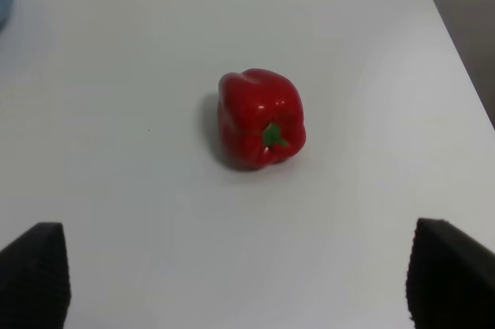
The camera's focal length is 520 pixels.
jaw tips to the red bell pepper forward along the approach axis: 30.4 cm
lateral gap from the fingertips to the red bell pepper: right 2.5 cm
